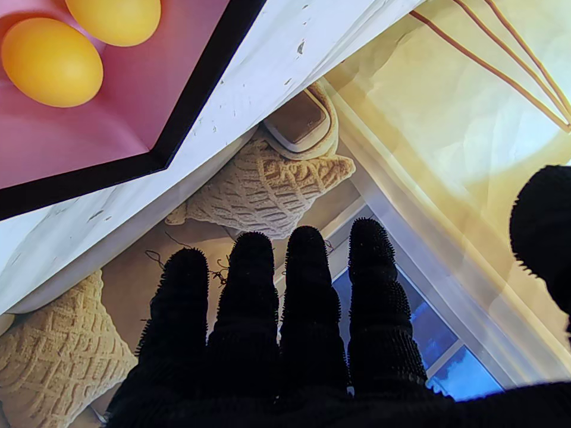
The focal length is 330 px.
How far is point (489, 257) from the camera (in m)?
0.556
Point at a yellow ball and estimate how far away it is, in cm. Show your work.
Position in the image: (52, 58)
Endpoints: (29, 97), (74, 29)
Size in pixels = sqrt((74 - 29)**2 + (97 - 29)**2) = 82 px
Actual size ~ 3.7 cm
Depth = focal length * actual size / size in pixels = 330 * 3.7 / 82 = 14.9 cm
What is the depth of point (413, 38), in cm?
61.2
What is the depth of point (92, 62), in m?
0.155
